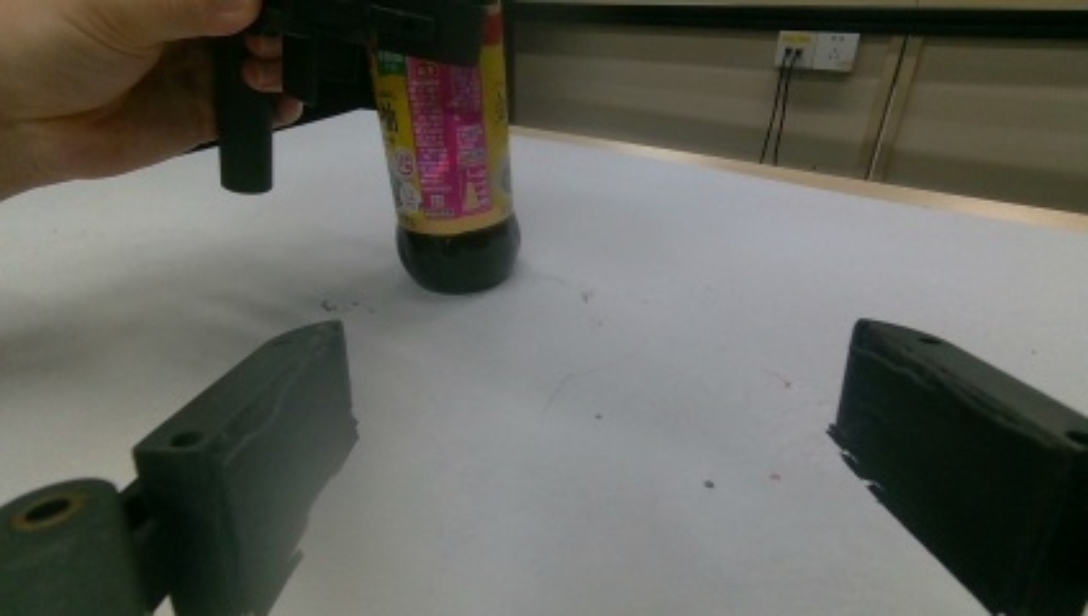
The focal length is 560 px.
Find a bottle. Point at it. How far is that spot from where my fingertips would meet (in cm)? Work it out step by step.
Where the fingertips would meet: at (587, 340), depth: about 11.2 cm
Bottle: at (440, 101), depth: about 23.5 cm
Forward = object depth - fingertip depth = 23.5 - 11.2 = 12.3 cm
Right of the fingertips: about -5.2 cm
Down from the fingertips: about -9.4 cm
Straight-line distance = sqrt(forward^2 + right^2 + down^2) = sqrt(12.3^2 + (-5.2)^2 + (-9.4)^2) = 16.3 cm
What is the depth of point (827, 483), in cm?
17.6
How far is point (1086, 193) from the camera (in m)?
1.169
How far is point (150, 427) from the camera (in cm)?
20.9
